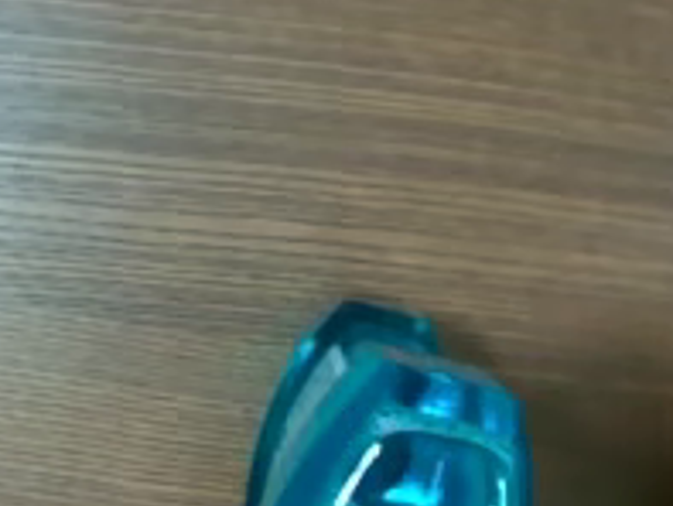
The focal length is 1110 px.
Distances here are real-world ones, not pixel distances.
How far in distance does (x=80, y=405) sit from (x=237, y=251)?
56 millimetres

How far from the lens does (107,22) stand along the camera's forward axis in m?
0.27

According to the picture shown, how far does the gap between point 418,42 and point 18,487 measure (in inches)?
5.88

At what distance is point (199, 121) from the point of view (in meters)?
0.28

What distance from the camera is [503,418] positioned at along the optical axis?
6.04 inches

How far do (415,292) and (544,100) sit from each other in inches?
2.23

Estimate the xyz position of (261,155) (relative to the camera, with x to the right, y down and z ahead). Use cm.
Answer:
(-1.8, -2.3, 27.6)

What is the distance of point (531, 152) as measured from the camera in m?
0.28

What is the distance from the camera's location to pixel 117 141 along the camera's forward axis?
0.28 metres

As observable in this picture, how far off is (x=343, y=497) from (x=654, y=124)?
167mm

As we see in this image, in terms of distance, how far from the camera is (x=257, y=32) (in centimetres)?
27.5

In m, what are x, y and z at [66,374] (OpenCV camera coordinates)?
(-0.068, 0.031, 0.277)

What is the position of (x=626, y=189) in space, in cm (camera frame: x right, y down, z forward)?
(7.2, -1.5, 27.8)

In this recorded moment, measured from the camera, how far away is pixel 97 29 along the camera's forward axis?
0.900 feet

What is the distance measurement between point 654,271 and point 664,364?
24 millimetres

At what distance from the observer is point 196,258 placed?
0.28 metres

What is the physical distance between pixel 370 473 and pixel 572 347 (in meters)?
0.15

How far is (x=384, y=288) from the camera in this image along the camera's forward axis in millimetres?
278
